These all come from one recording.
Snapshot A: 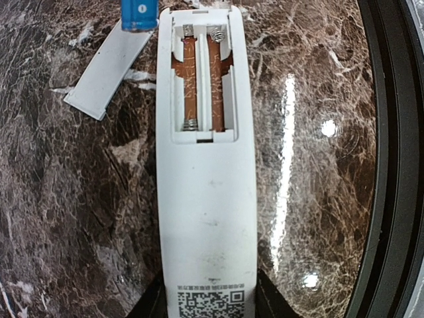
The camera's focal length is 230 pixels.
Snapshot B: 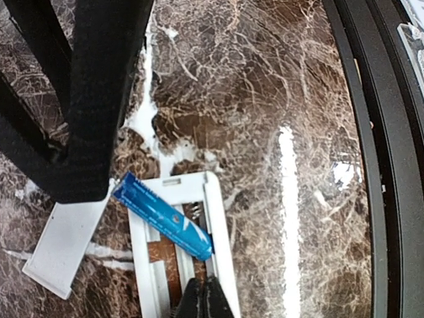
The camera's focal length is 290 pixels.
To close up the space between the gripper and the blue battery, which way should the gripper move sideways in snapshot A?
left
